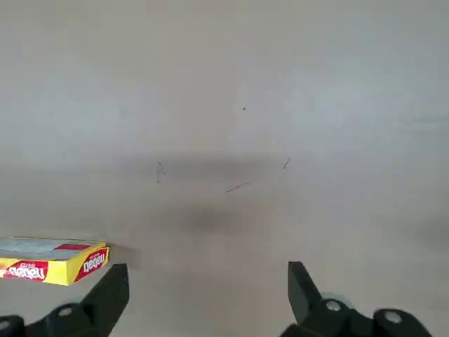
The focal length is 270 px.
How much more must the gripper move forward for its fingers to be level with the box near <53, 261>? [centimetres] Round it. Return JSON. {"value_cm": 21}
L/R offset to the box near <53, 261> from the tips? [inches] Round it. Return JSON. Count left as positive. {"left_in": 9}
